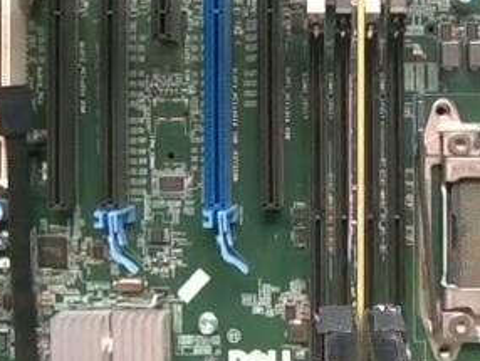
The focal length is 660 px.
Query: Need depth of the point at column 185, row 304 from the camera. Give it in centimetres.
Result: 27.0 centimetres
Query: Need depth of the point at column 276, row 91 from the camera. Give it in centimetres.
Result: 25.1 centimetres
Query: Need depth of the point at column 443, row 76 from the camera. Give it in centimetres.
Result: 24.8 centimetres
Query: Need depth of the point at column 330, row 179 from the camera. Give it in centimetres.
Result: 25.6 centimetres
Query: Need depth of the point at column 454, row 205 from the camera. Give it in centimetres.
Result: 24.9 centimetres
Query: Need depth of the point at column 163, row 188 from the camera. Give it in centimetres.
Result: 26.5 centimetres
